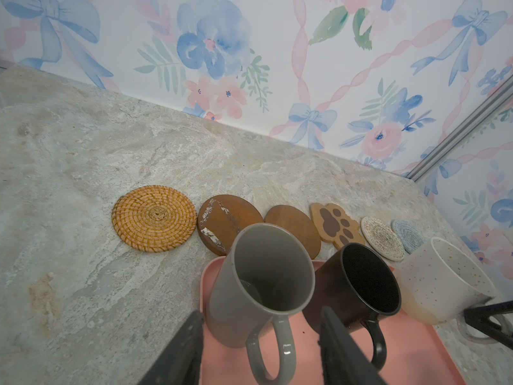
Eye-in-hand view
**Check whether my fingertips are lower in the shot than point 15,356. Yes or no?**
no

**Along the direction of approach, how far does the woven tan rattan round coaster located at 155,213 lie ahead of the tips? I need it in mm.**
201 mm

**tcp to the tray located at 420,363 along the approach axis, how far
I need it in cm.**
11.6 cm

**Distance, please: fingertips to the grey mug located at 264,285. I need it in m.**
0.182 m

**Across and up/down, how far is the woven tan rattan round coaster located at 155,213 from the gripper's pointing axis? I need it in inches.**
left 5.6 in, down 2.6 in

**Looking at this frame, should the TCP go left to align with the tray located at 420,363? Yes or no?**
no

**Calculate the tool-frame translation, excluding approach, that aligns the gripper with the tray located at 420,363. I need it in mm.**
right 239 mm, down 255 mm

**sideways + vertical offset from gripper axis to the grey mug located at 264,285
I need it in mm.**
right 10 mm, down 124 mm

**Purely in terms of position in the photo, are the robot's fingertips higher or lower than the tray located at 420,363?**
higher

